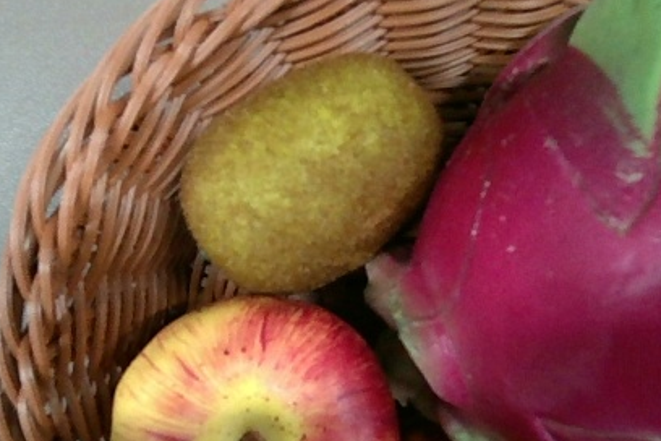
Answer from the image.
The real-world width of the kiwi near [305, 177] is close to 6.4cm.
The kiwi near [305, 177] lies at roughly 13.7cm from the camera.
